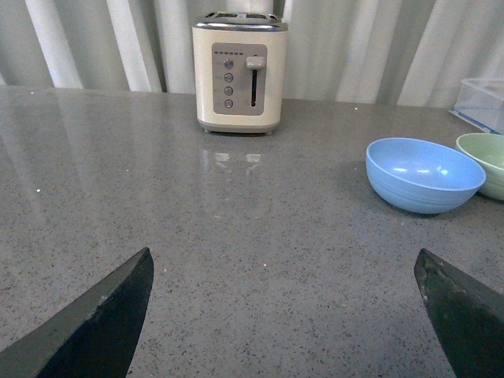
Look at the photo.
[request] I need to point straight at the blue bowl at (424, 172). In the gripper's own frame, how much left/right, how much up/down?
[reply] 23.3 centimeters to the right, 12.3 centimeters down
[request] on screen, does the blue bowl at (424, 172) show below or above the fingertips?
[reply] above
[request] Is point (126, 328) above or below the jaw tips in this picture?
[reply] below
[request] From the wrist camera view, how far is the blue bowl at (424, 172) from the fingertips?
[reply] 40.9 centimeters
